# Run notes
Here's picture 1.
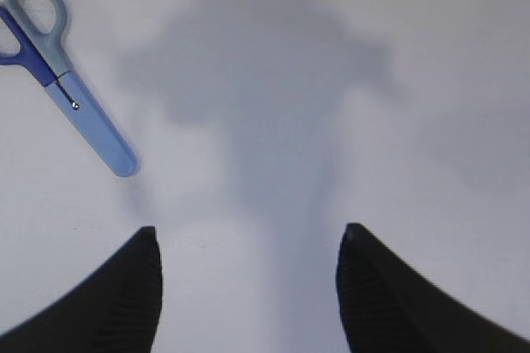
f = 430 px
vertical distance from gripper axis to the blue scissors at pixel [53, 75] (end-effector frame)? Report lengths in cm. Around 0.8 cm up, I think.
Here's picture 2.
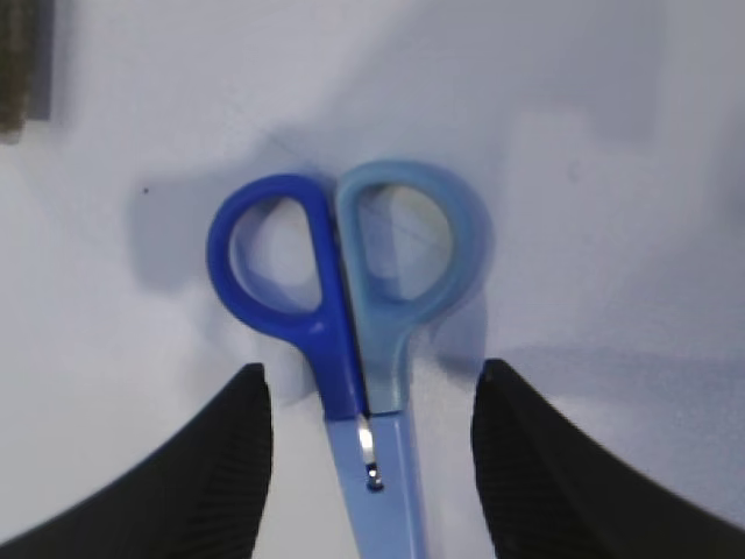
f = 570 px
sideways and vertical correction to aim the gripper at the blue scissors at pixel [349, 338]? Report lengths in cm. Slide 0.4 cm to the left and 0.8 cm up.
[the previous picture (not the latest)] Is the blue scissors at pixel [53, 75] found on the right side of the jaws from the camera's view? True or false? false
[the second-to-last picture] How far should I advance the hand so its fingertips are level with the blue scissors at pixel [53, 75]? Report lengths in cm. Around 14.7 cm forward.
